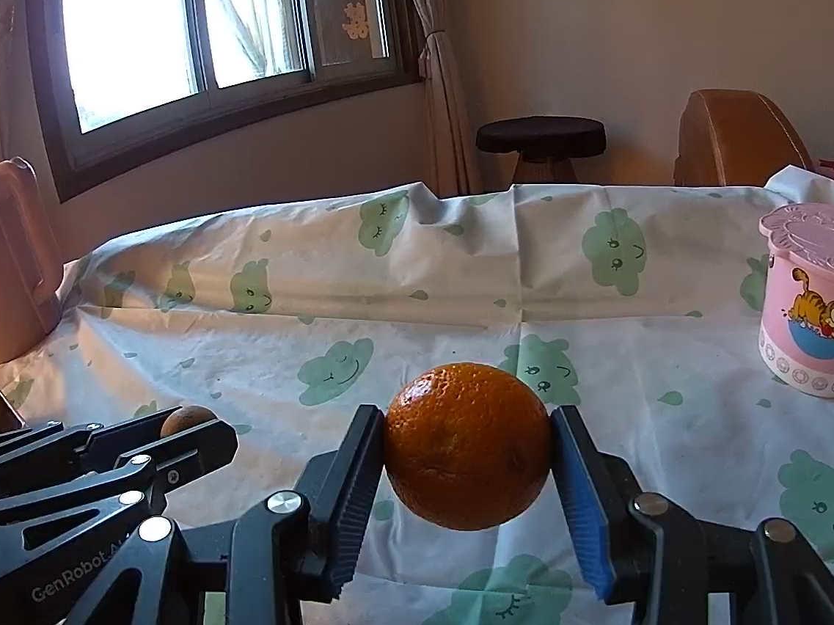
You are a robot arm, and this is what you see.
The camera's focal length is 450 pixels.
### How far apart are the small brown round fruit at x=183, y=417 and the small orange at x=468, y=437 in real space, point to point? In centimeters, please. Answer in a sentence.
Measured in 3D, the distance from the small brown round fruit at x=183, y=417 to the small orange at x=468, y=437 is 13 cm.

### Quick check: width of the small orange at x=468, y=437? In centimeters, please. Tell me briefly.
Measured across, the small orange at x=468, y=437 comes to 4 cm.

### In this picture, how far from the camera is the small brown round fruit at x=183, y=417? In centimeters, please. Answer in a sentence.
In camera coordinates, the small brown round fruit at x=183, y=417 has a depth of 15 cm.

### What's the z-distance of the small orange at x=468, y=437 from the camera? In centimeters, please. Answer in a sentence.
From where the picture was taken, the small orange at x=468, y=437 is about 10 cm away.

